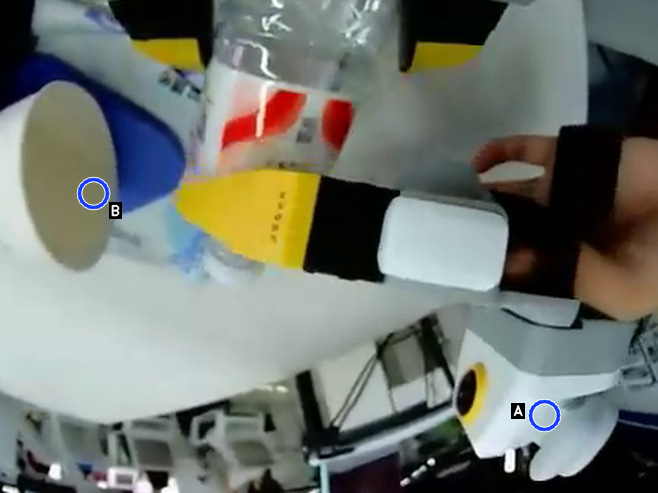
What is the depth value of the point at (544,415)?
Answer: 3.6 inches
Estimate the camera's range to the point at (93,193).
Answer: 4.1 inches
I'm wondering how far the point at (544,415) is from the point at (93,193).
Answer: 7.9 inches
